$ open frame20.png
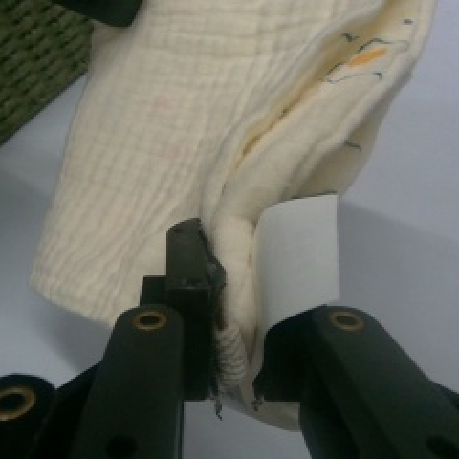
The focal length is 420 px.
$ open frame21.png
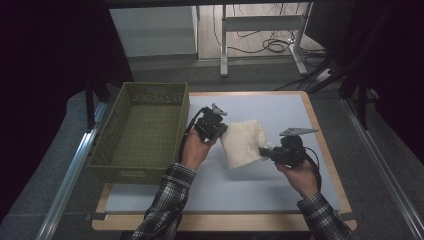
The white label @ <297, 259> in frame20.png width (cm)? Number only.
1.5

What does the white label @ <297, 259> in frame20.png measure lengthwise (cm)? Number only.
2.2

